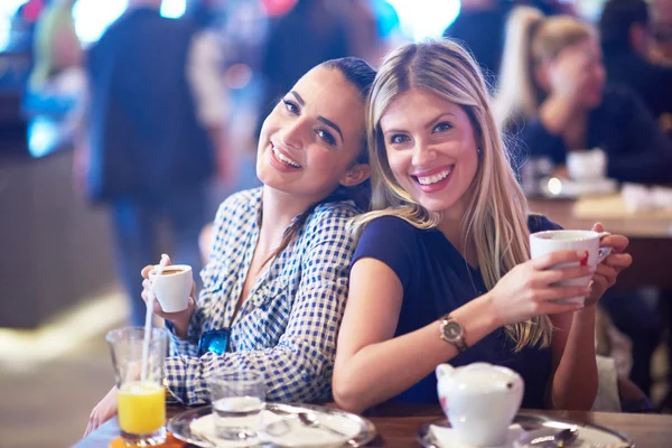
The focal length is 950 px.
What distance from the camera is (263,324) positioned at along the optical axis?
180 cm

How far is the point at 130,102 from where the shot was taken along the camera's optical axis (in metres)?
4.48

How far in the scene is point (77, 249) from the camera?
17.4 ft

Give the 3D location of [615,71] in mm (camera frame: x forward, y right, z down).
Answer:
(4637, 1362, -745)

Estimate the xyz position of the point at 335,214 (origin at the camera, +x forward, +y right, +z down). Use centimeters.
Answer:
(181, 0, -2)

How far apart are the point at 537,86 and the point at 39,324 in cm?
274

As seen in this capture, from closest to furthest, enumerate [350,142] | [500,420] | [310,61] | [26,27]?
[500,420] < [350,142] < [310,61] < [26,27]

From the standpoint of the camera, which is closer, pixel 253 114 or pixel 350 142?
pixel 350 142

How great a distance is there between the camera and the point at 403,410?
63.2 inches

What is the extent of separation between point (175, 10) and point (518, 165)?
6.59 meters

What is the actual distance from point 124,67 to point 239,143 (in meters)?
3.59

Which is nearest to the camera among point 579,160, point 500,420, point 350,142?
point 500,420

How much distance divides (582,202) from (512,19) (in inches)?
53.7

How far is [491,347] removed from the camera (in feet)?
5.62

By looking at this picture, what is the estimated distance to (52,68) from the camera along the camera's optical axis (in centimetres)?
619

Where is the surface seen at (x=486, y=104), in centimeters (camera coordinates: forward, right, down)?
(179, 28, -22)

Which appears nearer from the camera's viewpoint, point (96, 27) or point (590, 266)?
point (590, 266)

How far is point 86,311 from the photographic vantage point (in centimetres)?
525

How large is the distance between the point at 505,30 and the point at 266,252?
335 cm

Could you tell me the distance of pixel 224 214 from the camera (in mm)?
2113

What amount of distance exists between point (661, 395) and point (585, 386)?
2.32 metres

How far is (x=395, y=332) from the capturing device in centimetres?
176

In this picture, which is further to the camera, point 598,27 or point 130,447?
point 598,27
